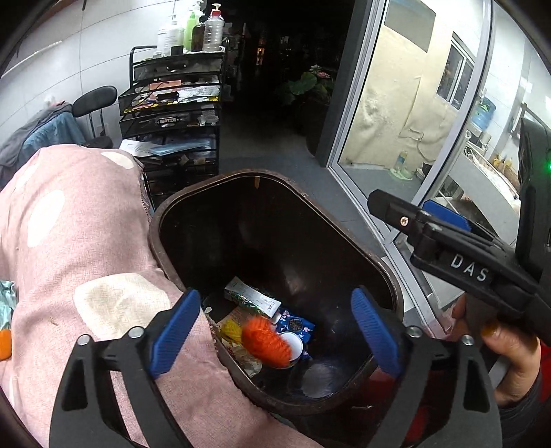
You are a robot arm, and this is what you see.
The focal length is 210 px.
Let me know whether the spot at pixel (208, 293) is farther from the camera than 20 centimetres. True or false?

True.

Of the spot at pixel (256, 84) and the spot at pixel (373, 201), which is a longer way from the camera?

The spot at pixel (256, 84).

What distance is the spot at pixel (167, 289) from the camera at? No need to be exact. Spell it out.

Thirteen centimetres.

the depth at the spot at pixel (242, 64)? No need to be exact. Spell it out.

Two hundred thirty-four centimetres.

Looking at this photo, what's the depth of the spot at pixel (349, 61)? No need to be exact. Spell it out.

One hundred two centimetres.

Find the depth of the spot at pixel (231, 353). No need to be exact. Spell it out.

Thirty-one centimetres.

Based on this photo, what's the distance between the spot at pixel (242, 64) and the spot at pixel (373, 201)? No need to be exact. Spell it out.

Three hundred thirty-one centimetres.

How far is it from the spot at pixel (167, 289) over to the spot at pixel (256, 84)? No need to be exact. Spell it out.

Three hundred thirty-nine centimetres.

